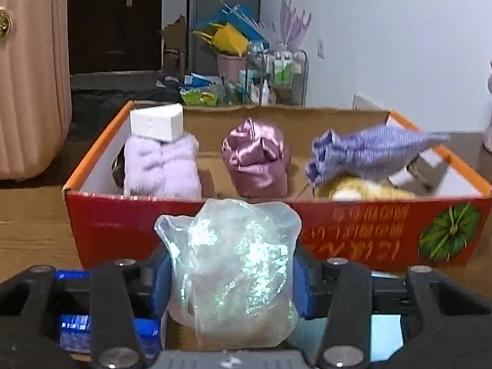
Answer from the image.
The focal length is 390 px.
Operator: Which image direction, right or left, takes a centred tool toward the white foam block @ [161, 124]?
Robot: left
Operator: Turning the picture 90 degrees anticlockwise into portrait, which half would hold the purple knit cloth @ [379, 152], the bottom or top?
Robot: top
